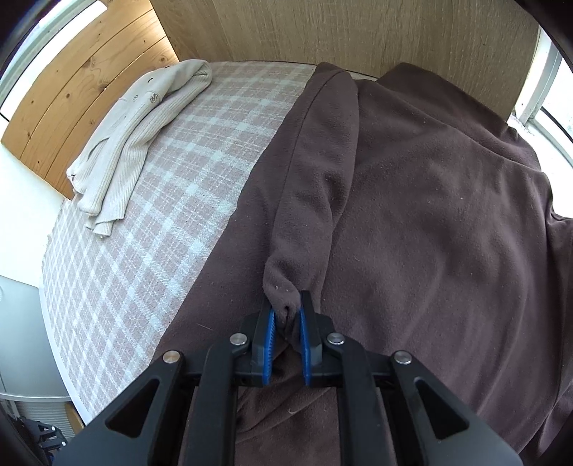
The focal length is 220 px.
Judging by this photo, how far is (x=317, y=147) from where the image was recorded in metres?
0.126

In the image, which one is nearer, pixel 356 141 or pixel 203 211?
pixel 356 141

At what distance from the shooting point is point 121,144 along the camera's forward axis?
0.634ft

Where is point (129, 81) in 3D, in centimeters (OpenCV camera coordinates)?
(-32.4, -32.0, 27.7)

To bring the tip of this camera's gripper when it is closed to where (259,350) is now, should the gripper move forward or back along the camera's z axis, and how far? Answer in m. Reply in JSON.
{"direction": "back", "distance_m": 0.060}

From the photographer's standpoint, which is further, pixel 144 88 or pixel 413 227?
pixel 144 88

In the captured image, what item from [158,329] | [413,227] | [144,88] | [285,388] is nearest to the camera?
[285,388]

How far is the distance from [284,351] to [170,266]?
125 mm

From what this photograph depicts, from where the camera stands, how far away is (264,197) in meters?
0.126

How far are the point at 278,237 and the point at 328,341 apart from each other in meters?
0.056

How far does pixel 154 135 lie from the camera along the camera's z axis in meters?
0.232

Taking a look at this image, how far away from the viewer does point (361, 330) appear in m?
0.111

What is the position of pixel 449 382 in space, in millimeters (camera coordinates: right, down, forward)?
(94, 83, 81)

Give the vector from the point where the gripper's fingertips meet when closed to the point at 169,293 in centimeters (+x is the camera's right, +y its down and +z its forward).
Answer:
(-10.1, 1.1, 3.5)

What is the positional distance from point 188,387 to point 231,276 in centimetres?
6.8

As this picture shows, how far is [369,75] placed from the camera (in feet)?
0.622

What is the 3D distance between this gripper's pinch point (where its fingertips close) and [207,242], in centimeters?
8.3

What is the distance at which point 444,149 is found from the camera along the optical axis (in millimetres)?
123

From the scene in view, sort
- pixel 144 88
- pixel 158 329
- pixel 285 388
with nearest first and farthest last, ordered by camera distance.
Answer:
pixel 285 388, pixel 158 329, pixel 144 88

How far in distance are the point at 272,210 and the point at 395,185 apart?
82mm

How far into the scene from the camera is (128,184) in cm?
21.0

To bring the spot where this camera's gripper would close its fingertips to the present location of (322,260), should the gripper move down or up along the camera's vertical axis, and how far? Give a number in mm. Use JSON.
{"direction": "up", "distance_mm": 25}

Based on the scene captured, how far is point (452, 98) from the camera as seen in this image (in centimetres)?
12.6

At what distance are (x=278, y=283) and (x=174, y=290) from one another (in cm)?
11.4

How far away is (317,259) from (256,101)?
19.7 centimetres

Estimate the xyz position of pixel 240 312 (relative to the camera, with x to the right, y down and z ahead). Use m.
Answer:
(-0.025, 0.040, 0.113)
